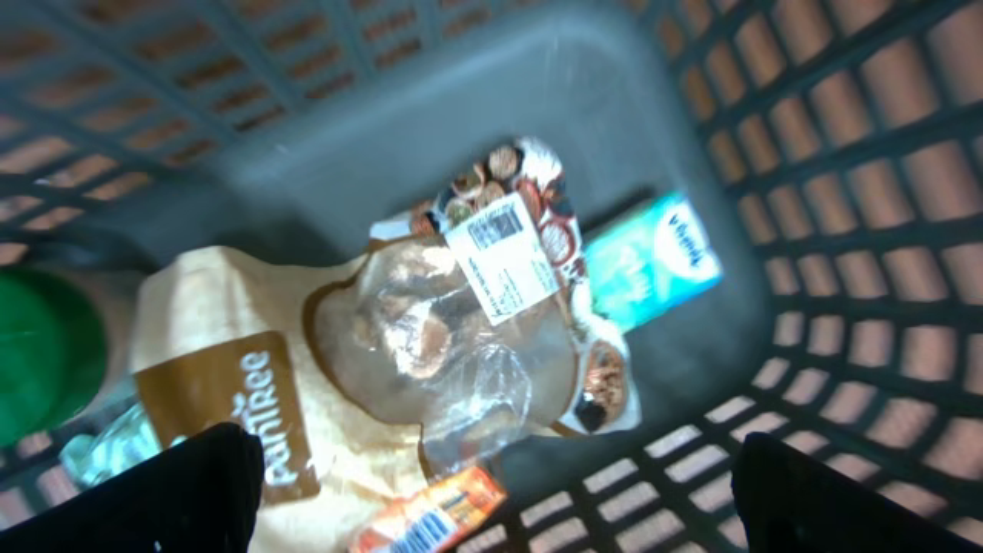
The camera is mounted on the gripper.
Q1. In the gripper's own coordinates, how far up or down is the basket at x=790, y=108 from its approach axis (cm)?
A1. up: 4.5

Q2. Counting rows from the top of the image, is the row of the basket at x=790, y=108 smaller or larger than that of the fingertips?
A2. smaller

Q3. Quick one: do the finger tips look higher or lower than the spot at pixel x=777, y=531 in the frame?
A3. higher

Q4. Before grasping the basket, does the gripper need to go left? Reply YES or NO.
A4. NO

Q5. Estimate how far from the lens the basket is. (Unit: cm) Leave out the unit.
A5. 20.4

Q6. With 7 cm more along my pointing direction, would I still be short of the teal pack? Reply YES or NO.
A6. YES

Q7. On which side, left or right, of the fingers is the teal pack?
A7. right

